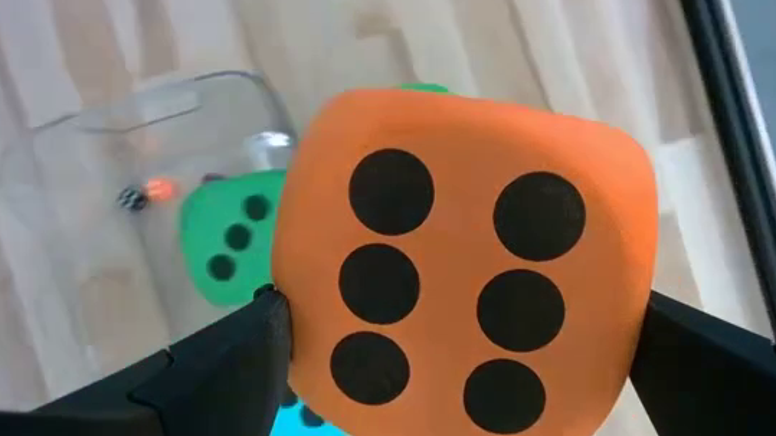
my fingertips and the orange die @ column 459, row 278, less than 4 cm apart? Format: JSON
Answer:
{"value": true}
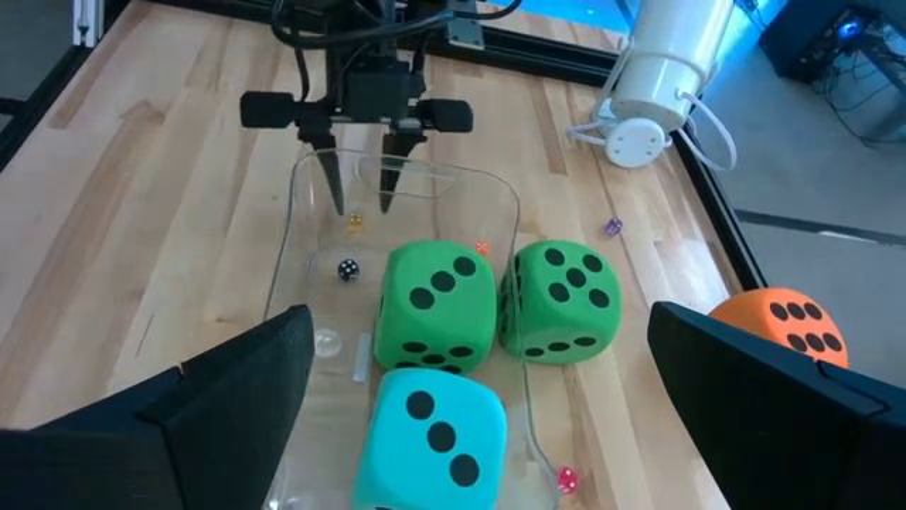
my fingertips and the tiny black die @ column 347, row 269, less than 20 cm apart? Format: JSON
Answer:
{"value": false}
